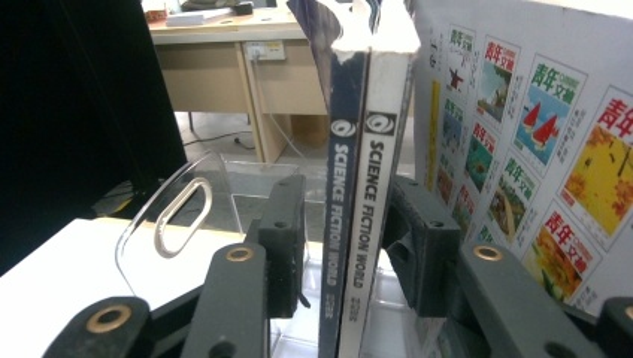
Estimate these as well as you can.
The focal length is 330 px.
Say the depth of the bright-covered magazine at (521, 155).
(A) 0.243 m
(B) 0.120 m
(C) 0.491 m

B

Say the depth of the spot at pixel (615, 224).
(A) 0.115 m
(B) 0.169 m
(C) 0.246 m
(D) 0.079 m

D

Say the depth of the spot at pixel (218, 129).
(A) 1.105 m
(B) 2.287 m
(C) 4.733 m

B

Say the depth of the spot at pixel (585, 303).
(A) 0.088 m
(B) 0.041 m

A

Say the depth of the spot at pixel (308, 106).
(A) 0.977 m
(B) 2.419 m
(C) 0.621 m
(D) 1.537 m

D

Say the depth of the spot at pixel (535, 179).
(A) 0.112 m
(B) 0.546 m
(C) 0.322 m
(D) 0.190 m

A

